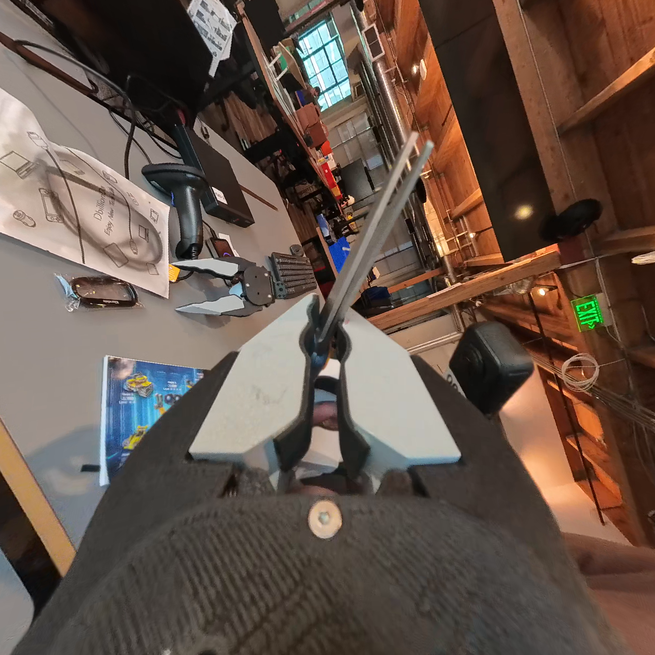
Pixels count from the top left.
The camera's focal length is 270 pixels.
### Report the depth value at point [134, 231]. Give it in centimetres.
36.9

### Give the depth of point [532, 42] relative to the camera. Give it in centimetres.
270.4

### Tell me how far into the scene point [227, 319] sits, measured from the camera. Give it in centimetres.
53.9

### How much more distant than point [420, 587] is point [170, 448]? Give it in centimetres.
2.3

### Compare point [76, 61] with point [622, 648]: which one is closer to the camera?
point [622, 648]

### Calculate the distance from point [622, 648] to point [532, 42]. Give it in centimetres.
437.4

